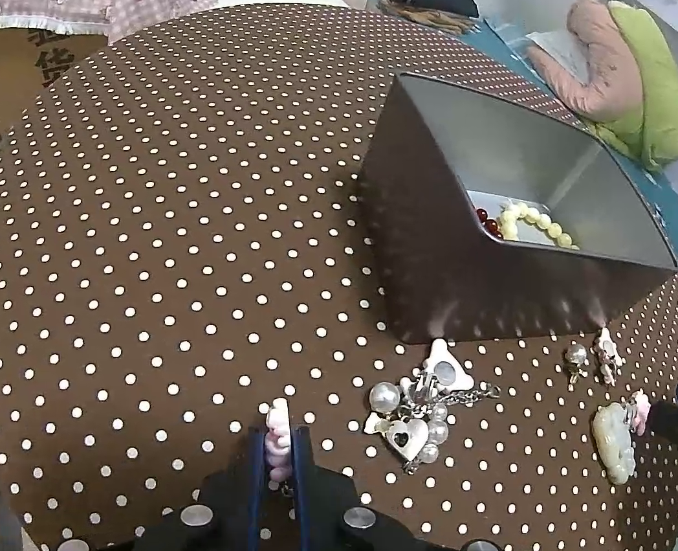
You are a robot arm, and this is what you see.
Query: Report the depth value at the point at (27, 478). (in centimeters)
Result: It's roughly 9.4cm from the lens.
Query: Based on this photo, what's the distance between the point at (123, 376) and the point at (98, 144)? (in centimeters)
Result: The distance is about 14.1cm.
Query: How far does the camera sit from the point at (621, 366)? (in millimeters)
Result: I'd estimate 198mm.
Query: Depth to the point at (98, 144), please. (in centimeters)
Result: It's roughly 18.8cm from the lens.
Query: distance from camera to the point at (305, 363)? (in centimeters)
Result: 14.8cm.
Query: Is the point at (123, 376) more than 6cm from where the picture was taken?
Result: Yes.
